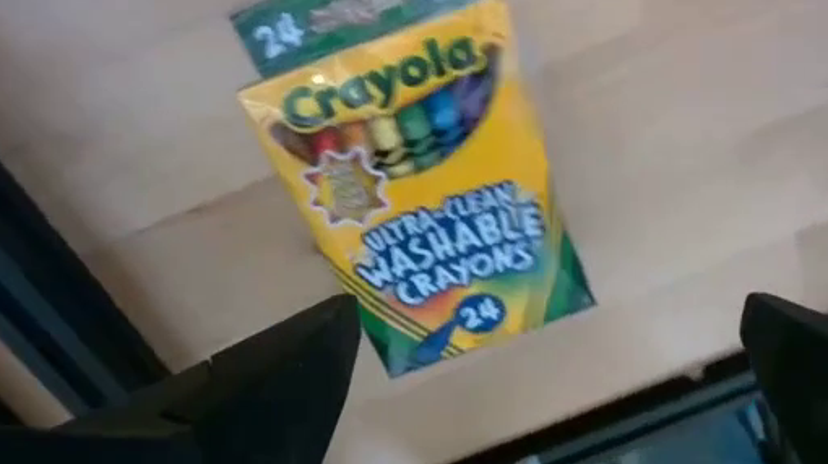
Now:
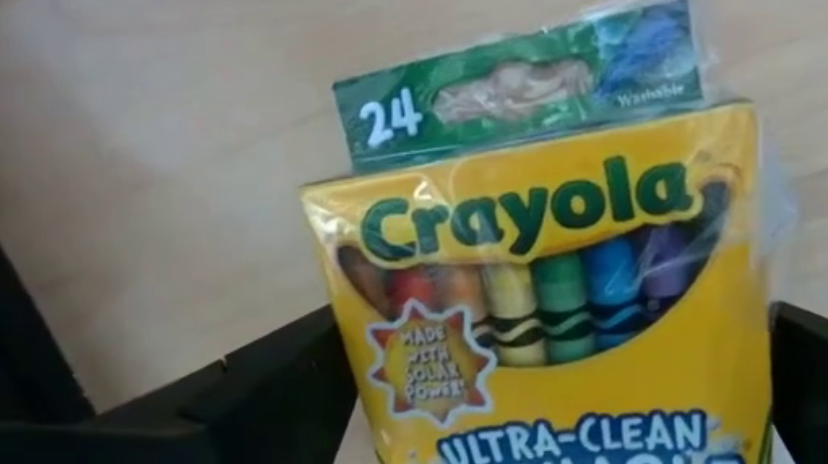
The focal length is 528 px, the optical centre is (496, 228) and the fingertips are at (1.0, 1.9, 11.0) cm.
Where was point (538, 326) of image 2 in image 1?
[406, 150]
